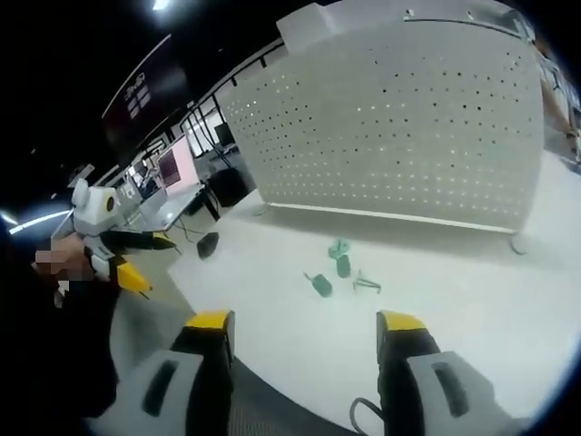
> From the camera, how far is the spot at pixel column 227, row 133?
264cm
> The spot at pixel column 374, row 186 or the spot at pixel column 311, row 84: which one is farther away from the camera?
The spot at pixel column 374, row 186
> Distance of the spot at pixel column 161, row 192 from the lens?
324cm
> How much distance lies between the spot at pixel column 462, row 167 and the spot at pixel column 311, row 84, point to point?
31cm
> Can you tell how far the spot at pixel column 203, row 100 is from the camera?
435cm
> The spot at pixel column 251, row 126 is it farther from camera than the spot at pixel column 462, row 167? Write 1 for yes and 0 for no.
1
